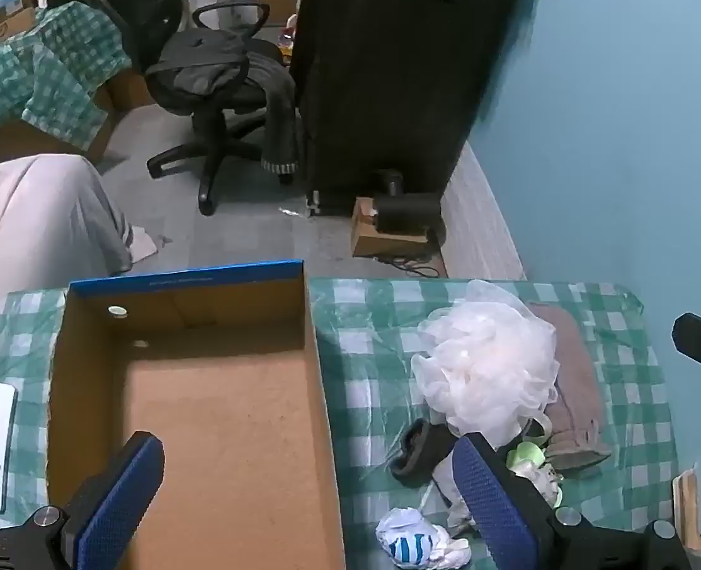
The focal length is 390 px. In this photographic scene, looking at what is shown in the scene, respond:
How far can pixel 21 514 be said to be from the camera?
249 mm

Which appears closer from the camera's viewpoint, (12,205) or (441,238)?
(12,205)

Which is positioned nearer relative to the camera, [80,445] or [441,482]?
[80,445]

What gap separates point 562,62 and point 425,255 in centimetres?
85.6

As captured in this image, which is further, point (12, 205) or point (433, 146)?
point (433, 146)

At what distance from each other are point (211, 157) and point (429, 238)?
871mm

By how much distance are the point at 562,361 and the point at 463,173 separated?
0.906 metres

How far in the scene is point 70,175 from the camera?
873 mm

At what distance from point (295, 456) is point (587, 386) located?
340 millimetres

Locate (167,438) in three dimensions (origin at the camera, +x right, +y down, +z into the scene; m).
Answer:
(-0.181, 0.151, 0.331)

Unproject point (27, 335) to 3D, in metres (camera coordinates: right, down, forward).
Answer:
(-0.407, 0.052, 0.360)

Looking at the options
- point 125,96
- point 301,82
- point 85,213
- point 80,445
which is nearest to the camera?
point 80,445

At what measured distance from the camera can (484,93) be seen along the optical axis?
97.0 cm

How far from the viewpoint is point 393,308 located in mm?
449

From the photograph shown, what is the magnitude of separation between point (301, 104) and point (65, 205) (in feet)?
2.436

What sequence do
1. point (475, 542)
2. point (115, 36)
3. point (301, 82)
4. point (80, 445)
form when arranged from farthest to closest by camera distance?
point (115, 36) > point (301, 82) > point (475, 542) > point (80, 445)

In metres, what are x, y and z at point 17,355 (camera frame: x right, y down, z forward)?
(-0.412, 0.076, 0.343)

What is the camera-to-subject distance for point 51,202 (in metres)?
0.797

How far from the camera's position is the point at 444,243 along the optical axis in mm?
1347

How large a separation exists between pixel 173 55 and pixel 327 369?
121.0cm

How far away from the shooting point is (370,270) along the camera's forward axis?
1327 mm

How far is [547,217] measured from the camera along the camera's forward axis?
2.542 ft

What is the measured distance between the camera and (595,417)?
1.153 feet
